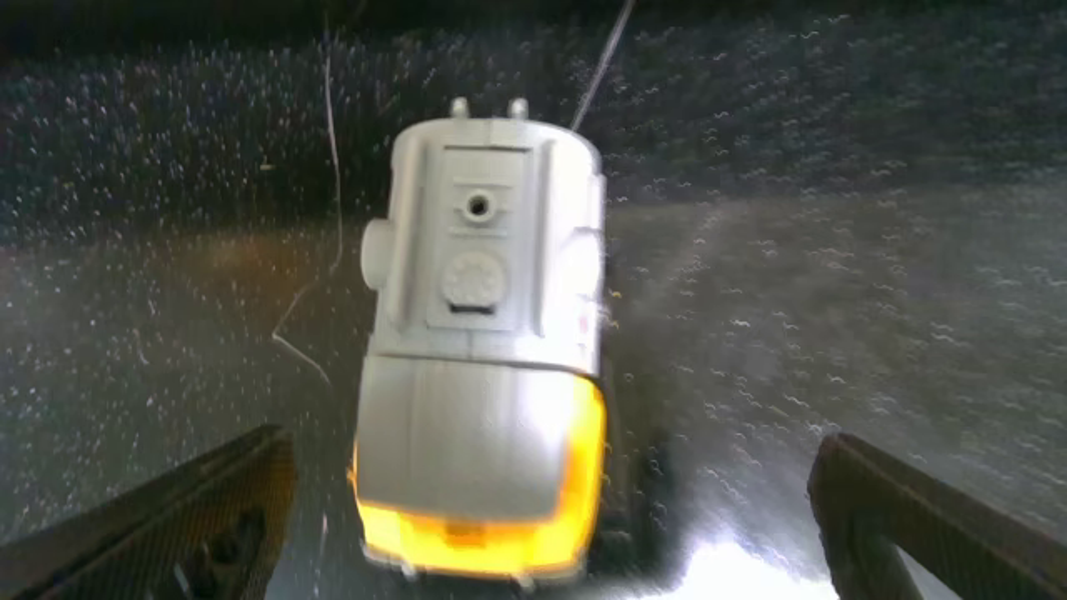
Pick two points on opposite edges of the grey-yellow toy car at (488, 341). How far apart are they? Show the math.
True size ≈ 4.3 cm
Opposite edges: (369, 353), (598, 331)
Apparent size = √((598 - 369)² + (353 - 331)²) = 230 px
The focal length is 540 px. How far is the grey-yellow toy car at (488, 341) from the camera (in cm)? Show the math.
Distance = focal length · true size / apparent size = 540 · 4.3 / 230 = 10.1 cm
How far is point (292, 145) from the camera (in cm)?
18.4
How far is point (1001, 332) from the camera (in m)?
0.168
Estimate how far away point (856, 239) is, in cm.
17.6
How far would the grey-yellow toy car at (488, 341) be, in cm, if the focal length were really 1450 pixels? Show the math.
Distance = focal length · true size / apparent size = 1450 · 4.3 / 230 = 27.1 cm
